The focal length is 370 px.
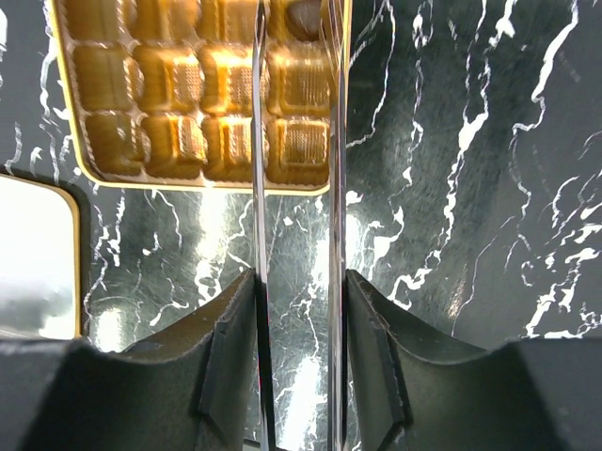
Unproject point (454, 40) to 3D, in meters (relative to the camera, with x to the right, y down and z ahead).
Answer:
(0.103, -0.129, 0.250)

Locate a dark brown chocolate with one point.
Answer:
(306, 14)

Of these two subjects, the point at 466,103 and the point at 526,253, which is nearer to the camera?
the point at 466,103

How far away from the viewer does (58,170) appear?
318mm

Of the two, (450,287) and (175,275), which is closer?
(450,287)

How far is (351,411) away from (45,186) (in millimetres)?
354

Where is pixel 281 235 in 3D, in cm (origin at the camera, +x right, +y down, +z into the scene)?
(-1.9, 0.5, 31.3)

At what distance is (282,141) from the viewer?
27.5cm

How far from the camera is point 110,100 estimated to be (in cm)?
25.7

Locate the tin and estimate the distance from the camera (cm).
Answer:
[188, 132], 27.5 cm

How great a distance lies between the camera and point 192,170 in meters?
0.26

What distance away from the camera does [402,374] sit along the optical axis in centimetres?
6.4

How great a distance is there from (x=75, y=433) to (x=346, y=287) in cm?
10.5

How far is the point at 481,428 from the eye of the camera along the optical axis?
42 millimetres

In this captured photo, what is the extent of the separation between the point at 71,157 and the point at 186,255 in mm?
128

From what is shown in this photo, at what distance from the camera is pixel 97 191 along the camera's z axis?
1.050 ft

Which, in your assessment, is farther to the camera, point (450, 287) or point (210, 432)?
point (450, 287)

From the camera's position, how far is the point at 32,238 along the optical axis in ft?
1.11

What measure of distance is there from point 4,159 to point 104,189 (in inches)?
3.73
